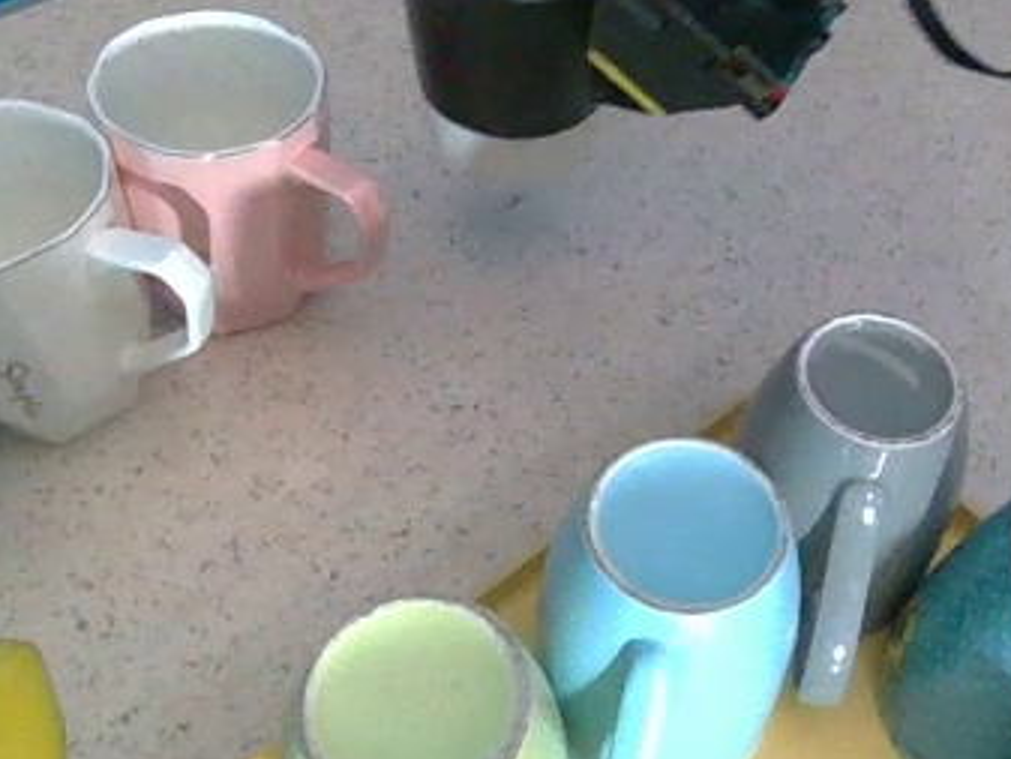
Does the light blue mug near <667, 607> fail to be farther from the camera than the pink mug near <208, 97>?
yes
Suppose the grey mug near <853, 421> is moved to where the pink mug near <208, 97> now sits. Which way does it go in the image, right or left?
left
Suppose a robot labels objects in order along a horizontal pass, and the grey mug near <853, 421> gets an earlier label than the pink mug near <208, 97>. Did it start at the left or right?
right
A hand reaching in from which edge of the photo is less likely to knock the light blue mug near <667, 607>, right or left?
left
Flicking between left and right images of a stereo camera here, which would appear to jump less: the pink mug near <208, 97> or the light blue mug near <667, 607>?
the pink mug
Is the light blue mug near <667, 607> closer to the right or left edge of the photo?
right
